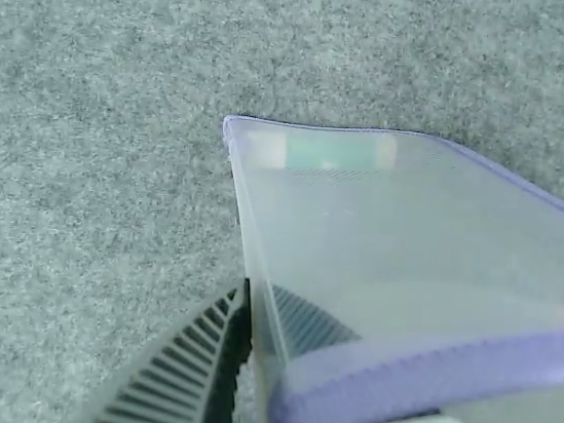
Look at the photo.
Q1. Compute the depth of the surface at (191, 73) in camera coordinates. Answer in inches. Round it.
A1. ~11 inches

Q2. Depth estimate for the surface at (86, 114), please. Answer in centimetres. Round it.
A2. ~27 centimetres

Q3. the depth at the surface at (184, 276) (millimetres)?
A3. ~262 millimetres

